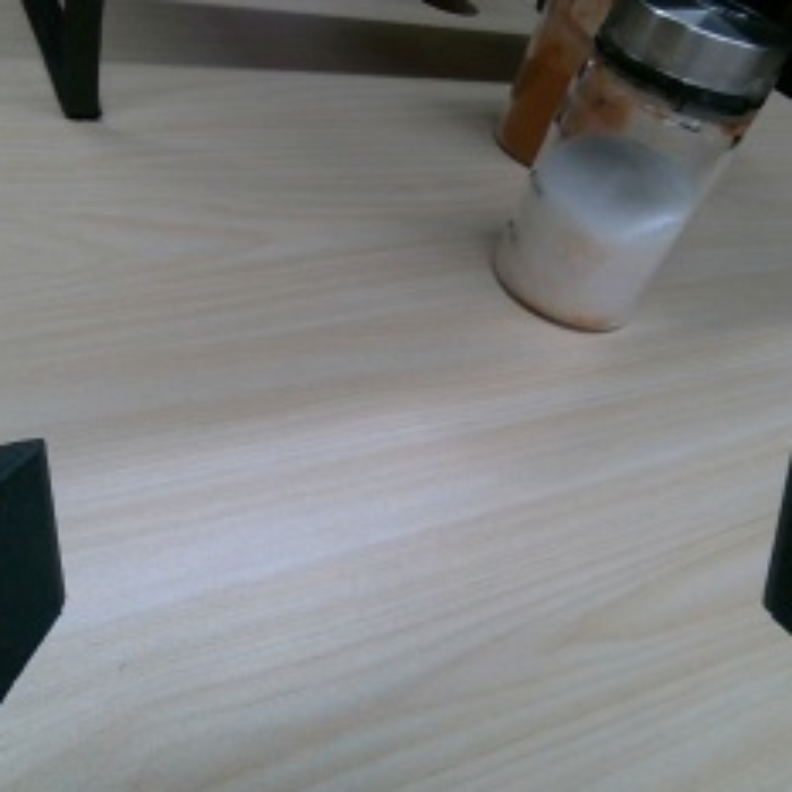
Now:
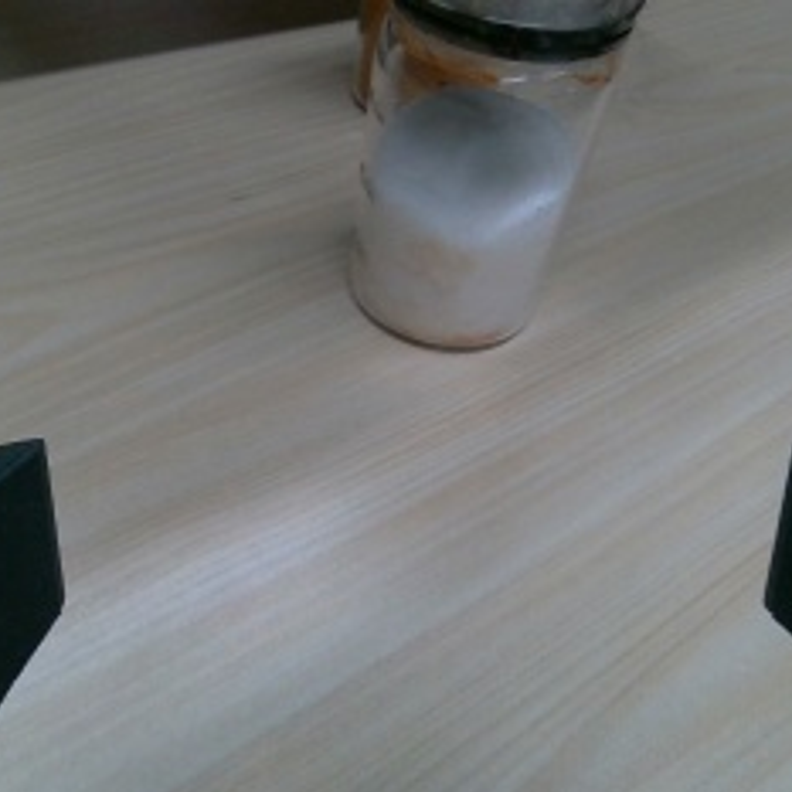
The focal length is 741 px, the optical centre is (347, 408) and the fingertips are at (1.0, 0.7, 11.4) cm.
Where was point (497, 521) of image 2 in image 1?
[592, 445]
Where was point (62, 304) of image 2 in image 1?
[275, 230]
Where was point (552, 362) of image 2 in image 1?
[643, 352]
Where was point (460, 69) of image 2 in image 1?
[636, 109]
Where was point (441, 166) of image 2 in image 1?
[594, 181]
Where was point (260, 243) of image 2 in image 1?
[423, 223]
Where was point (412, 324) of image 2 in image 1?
[545, 299]
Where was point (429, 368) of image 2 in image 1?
[551, 335]
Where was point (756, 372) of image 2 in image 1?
out of view
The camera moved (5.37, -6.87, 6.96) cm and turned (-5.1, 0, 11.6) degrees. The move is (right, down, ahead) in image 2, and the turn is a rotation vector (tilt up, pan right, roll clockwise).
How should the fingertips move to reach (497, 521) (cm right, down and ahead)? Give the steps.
Match in image 1: (592, 445)
Lens distortion: small
Corrected for the turn = (592, 445) rotated by (5.1, 0, -11.6) degrees = (588, 329)
Shift in y = 329 - 521 = -192 px
Pixels from centre = 329 - 408 = -79 px
Depth = (focal length · move down - pixels from centre · move ahead) / shift = (741 · (-6.87) - (-79) · 6.96) / (-192) = (-5090.67 - (-549.84)) / (-192) = -4540.83 / (-192) = 23.7 cm
Right of the camera = (x - centre x) · depth / focal length = (497 - 347) · 23.7 / 741 = 4.8 cm
Down from the camera = (y - centre y) · depth / focal length = (521 - 408) · 23.7 / 741 = 3.6 cm
Offset = (right, down, depth) - fingertips = (4.8, 3.6, 23.7) - (1.0, 0.7, 11.4) = (3.8, 2.9, 12.3) cm
Would closing now pinch that exact spot? no
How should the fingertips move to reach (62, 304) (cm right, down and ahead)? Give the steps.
Match in image 1: (275, 230)
Lens distortion: small
Corrected for the turn = (275, 230) rotated by (5.1, 0, -11.6) degrees = (231, 178)
Shift in x = 231 - 62 = 169 px
Pixels from centre = 231 - 347 = -116 px
Depth = (focal length · move right - pixels from centre · move ahead) / shift = (741 · 5.37 - (-116) · 6.96) / 169 = (3979.17 - (-807.36)) / 169 = 4786.53 / 169 = 28.3 cm
Right of the camera = (x - centre x) · depth / focal length = (62 - 347) · 28.3 / 741 = -10.9 cm
Down from the camera = (y - centre y) · depth / focal length = (304 - 408) · 28.3 / 741 = -4.0 cm
Offset = (right, down, depth) - fingertips = (-10.9, -4.0, 28.3) - (1.0, 0.7, 11.4) = (-11.9, -4.7, 16.9) cm
Would closing now pinch that exact spot? no
